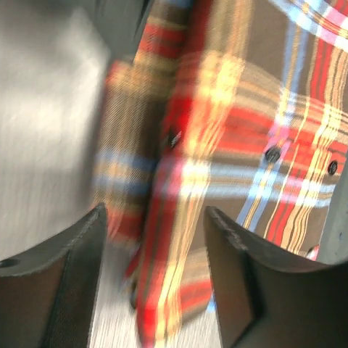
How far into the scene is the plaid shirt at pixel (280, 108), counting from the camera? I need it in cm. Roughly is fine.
19
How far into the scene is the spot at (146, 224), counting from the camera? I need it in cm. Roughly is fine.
18
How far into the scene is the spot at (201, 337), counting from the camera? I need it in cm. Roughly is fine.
28
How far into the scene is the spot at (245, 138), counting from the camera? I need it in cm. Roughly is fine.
18
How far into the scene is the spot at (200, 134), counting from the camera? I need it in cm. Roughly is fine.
16
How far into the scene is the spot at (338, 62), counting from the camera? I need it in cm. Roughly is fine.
22
